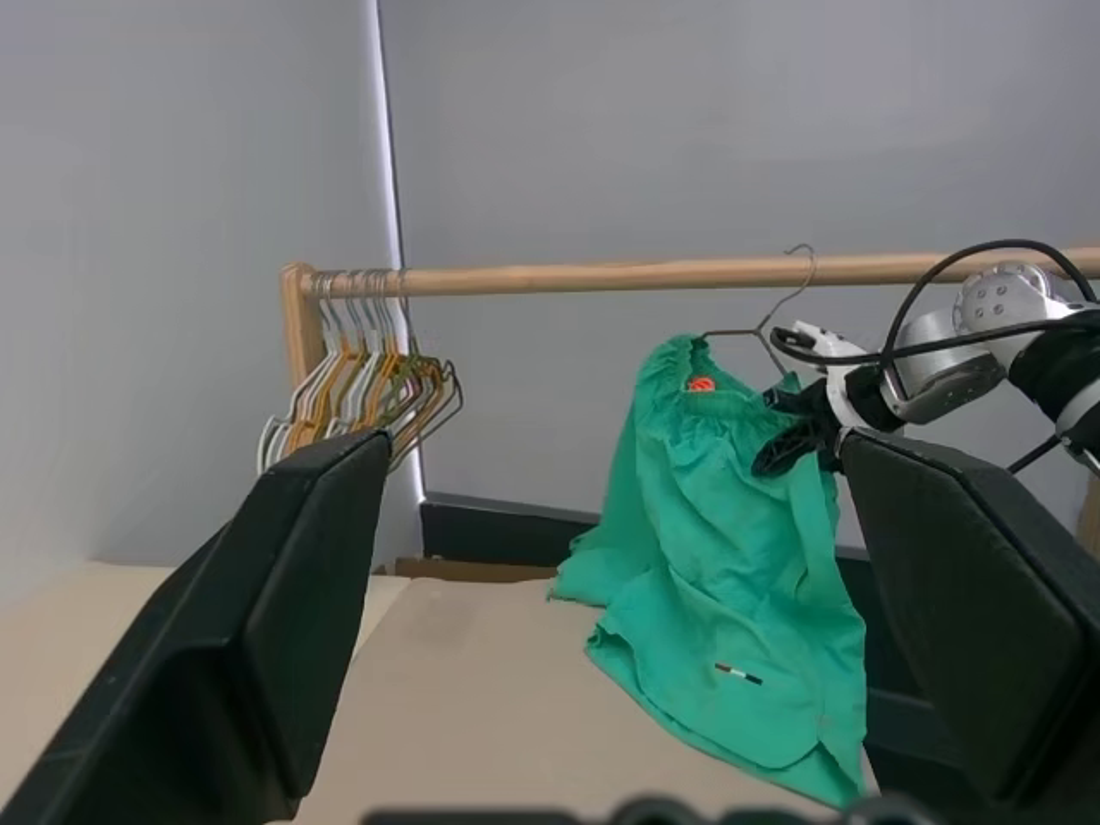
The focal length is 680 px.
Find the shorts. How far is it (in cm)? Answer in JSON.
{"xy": [722, 549], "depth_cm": 55.1}
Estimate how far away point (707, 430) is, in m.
0.602
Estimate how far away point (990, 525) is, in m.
0.071
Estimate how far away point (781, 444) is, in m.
0.533
